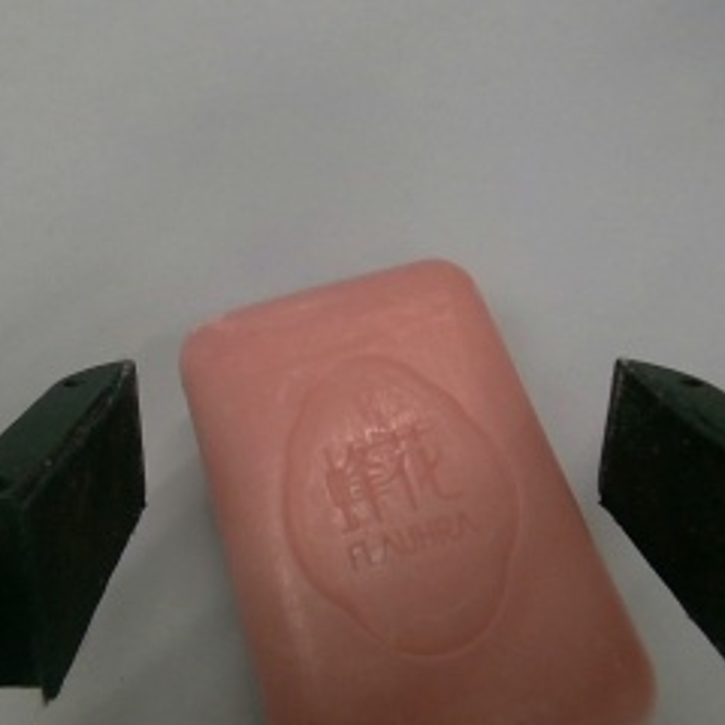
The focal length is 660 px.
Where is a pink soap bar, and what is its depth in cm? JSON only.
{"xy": [430, 611], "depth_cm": 8.6}
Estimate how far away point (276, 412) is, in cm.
9.8
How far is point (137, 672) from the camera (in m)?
0.109
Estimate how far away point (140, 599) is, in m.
0.114
